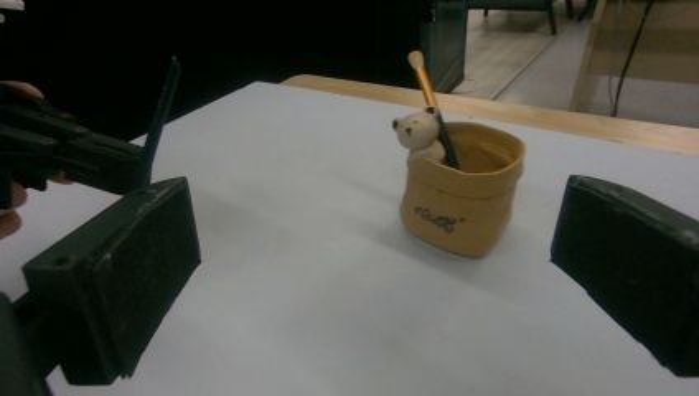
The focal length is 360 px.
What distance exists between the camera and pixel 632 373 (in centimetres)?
19.0

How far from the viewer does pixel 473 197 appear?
231 millimetres

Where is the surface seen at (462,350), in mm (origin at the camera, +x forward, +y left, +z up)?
(213, -68, -91)

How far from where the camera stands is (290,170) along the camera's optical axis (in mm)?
397

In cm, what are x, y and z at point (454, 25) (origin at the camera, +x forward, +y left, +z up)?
(182.5, -53.8, 88.1)

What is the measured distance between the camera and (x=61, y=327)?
2.15 inches

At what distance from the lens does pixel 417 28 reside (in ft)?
4.768

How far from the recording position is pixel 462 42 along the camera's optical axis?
200.5 centimetres

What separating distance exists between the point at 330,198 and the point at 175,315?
0.537 feet

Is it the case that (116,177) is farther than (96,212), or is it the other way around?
(96,212)

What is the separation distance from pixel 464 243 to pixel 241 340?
0.167 m

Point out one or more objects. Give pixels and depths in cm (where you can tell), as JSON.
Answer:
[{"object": "tan cup", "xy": [464, 190], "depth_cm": 23.1}, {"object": "gold-and-black pencil", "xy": [432, 99]}]

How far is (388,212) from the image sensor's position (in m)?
0.321

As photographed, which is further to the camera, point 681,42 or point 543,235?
point 681,42

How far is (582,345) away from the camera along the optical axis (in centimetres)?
20.6

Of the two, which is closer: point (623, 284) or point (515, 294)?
point (623, 284)

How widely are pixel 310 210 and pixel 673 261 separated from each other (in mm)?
289

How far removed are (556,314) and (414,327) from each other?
0.291ft
